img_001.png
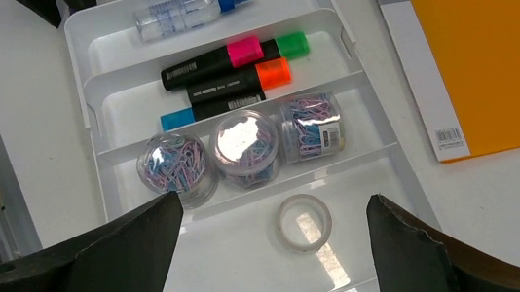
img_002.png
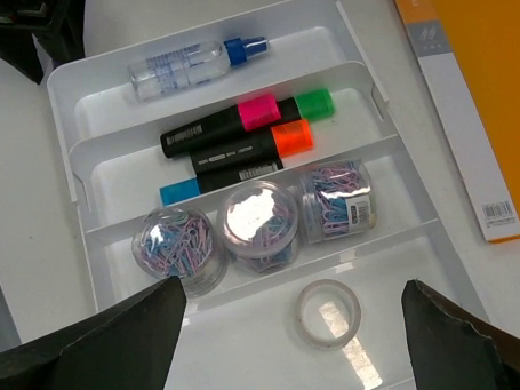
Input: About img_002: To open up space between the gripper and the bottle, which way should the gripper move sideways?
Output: right
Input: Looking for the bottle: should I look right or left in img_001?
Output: left
